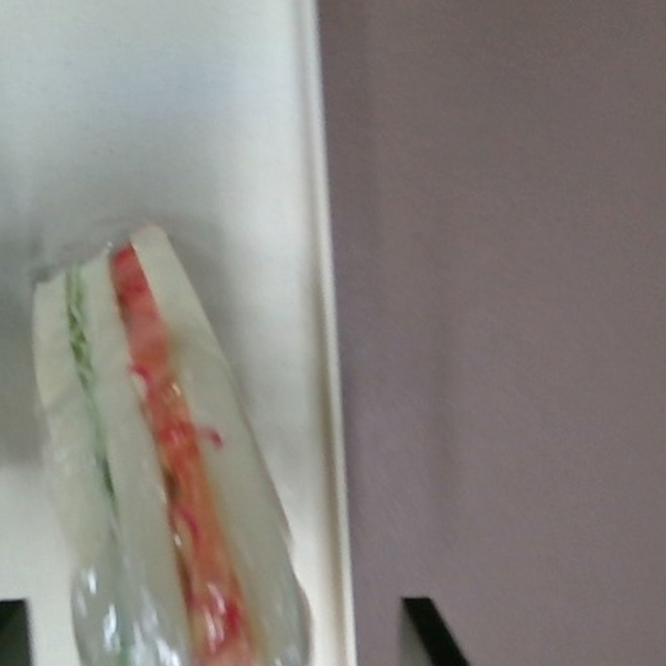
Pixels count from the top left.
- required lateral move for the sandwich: left
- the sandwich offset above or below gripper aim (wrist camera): up 22 mm
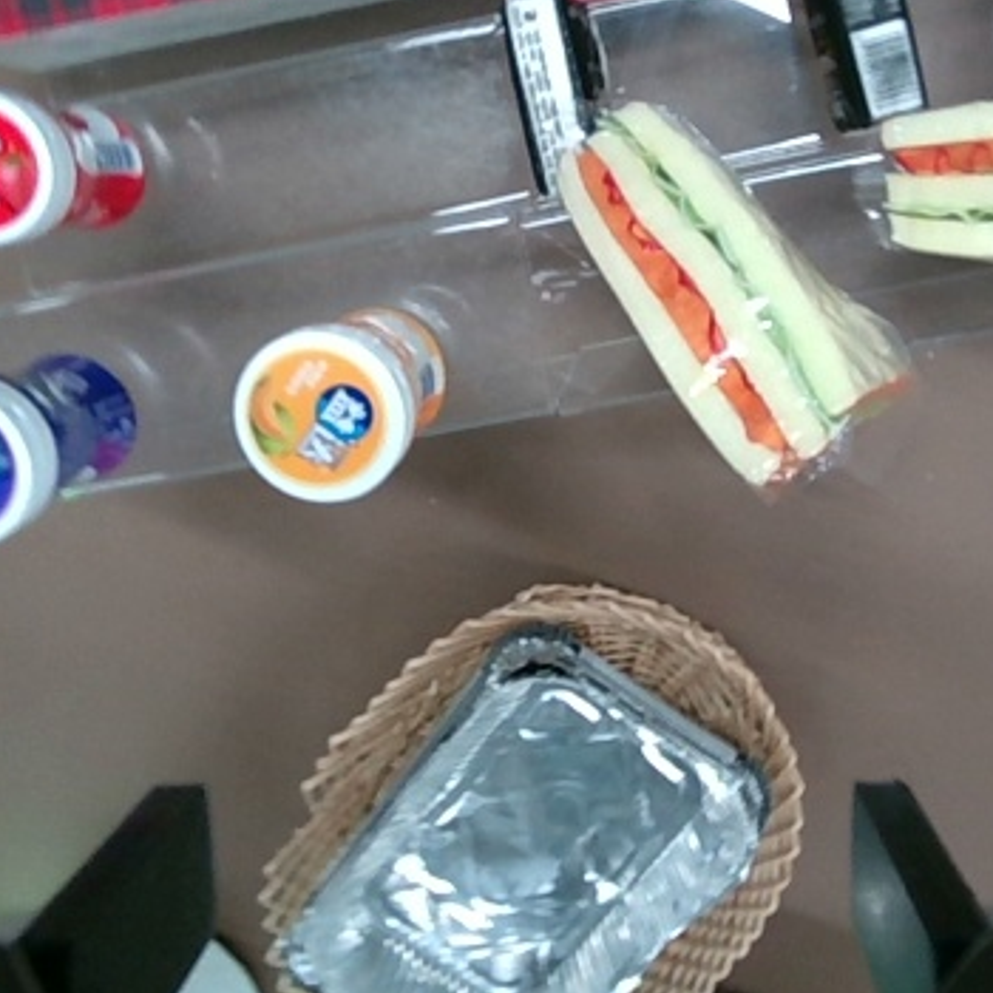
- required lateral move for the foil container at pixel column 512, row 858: left
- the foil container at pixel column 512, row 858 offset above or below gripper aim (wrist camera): down 222 mm
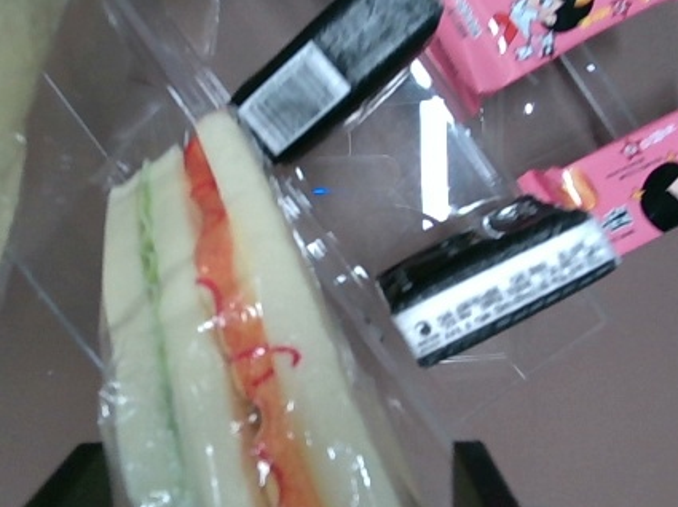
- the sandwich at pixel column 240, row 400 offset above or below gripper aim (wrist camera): up 25 mm
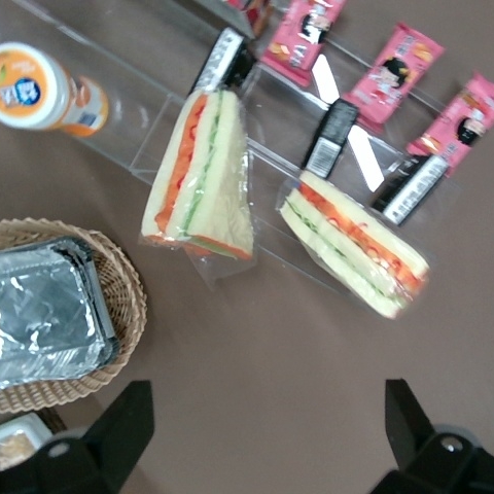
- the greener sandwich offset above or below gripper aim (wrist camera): up 88 mm
